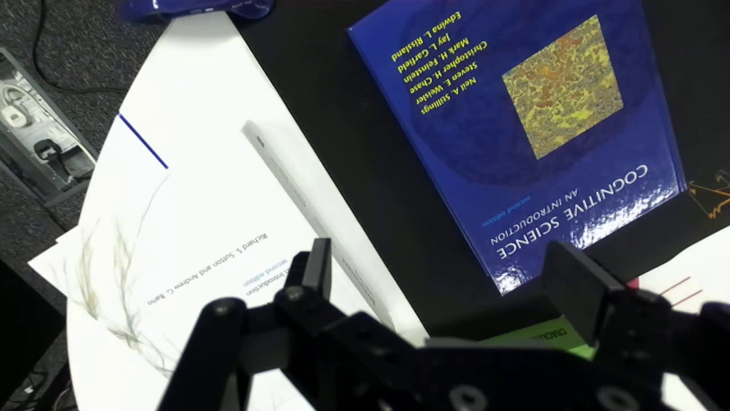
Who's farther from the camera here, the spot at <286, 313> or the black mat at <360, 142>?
the black mat at <360, 142>
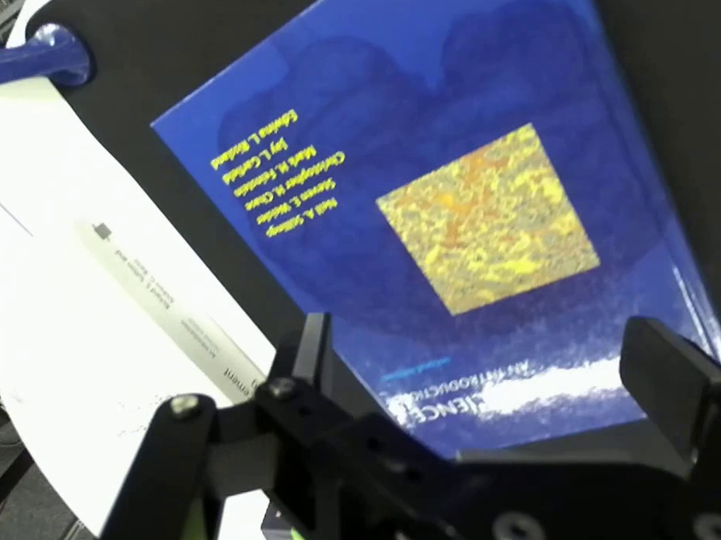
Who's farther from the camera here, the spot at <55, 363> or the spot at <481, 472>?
the spot at <55, 363>
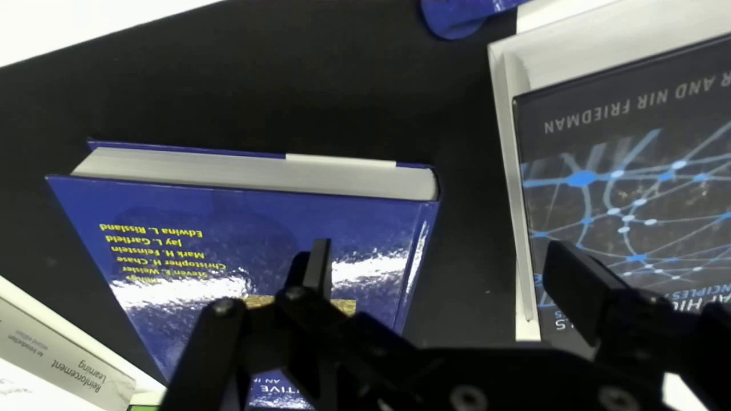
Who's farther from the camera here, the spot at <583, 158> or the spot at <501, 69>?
the spot at <501, 69>
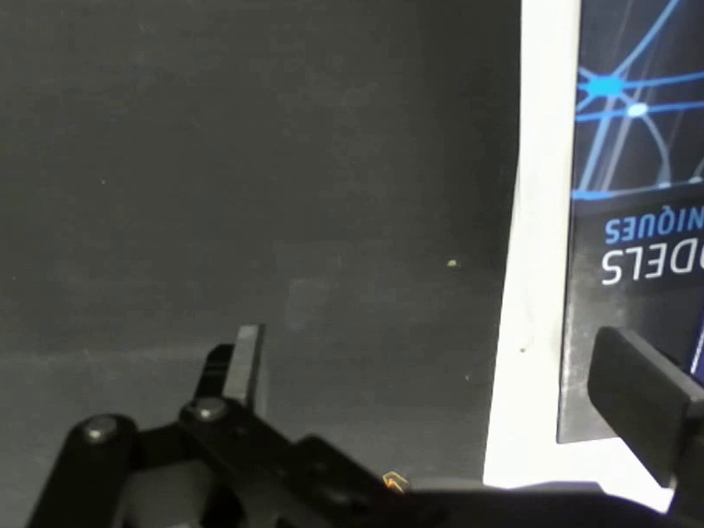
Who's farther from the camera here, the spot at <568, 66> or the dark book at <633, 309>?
the dark book at <633, 309>
